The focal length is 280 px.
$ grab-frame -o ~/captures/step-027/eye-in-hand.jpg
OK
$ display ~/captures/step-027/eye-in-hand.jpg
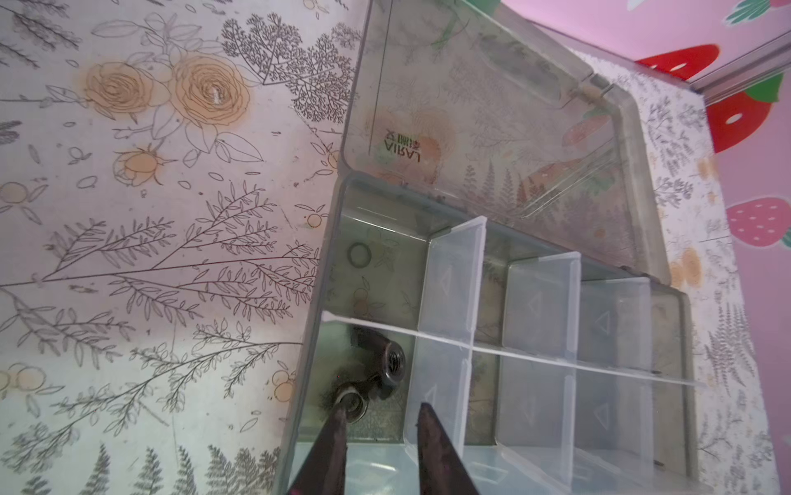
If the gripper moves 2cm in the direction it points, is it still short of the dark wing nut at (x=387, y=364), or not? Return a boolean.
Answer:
True
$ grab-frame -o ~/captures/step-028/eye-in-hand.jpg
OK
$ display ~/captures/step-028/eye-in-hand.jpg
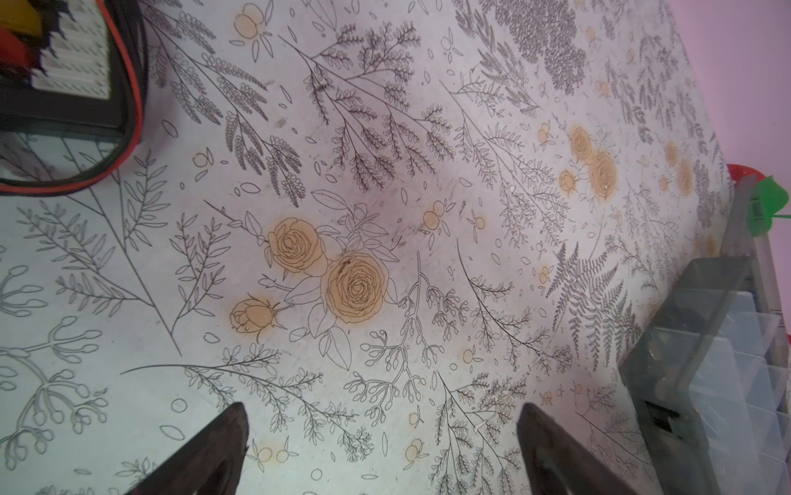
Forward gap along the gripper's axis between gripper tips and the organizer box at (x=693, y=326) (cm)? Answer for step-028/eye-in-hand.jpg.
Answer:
Roughly 14.5cm.
